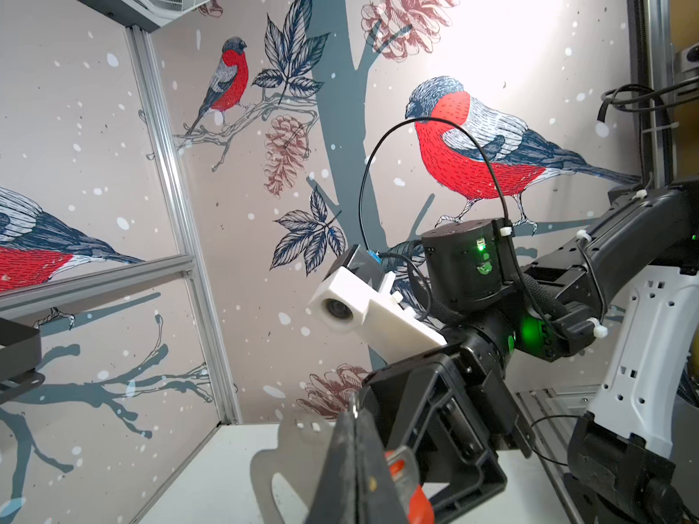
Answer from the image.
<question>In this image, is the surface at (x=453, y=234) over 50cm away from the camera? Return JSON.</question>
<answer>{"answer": false}</answer>
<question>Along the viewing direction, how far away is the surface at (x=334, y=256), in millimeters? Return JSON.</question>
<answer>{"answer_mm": 689}</answer>
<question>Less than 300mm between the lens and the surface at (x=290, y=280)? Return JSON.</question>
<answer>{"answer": false}</answer>
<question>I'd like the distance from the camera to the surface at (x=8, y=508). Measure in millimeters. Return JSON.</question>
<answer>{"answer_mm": 429}</answer>
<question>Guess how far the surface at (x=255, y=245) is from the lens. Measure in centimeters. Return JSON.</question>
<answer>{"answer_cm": 73.3}</answer>
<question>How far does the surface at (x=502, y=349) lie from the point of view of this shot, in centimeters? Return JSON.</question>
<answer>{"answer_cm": 22.3}</answer>
